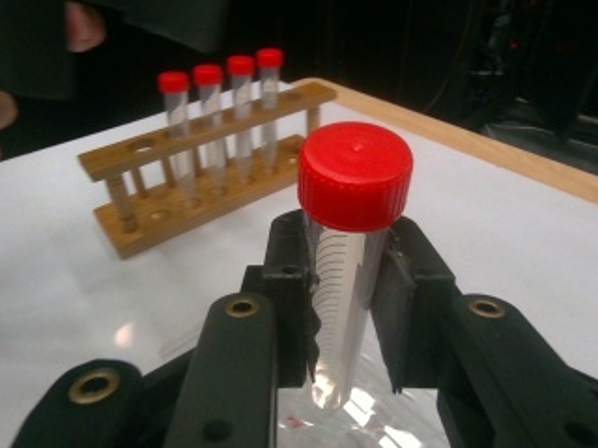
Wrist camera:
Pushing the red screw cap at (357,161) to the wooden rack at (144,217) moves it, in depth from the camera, farther
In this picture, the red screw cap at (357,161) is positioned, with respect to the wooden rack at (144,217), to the right.
